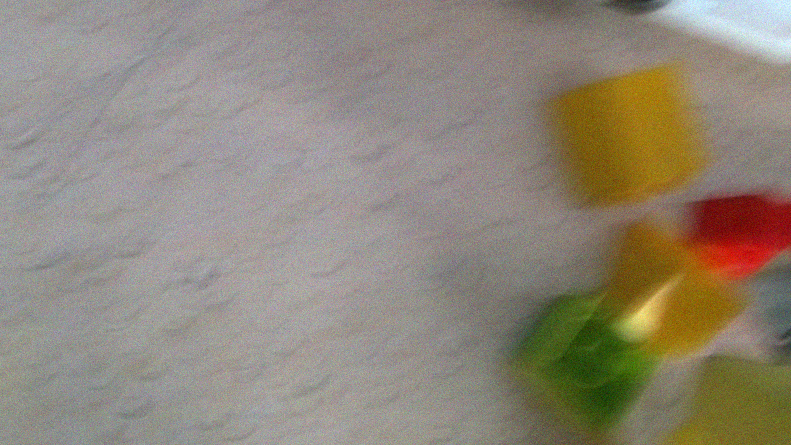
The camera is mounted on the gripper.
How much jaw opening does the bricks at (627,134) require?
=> roughly 4 centimeters
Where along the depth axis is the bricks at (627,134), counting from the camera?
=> roughly 24 centimeters
